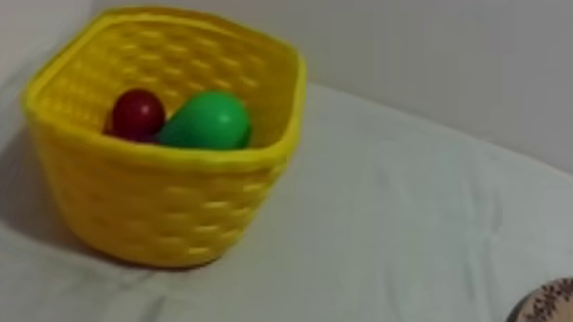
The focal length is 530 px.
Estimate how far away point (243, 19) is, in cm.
62.0
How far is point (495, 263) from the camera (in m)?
0.458
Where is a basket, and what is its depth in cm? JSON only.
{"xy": [158, 203], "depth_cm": 31.5}
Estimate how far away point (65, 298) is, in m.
0.331
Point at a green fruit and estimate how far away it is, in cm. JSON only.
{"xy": [208, 123], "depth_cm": 41.8}
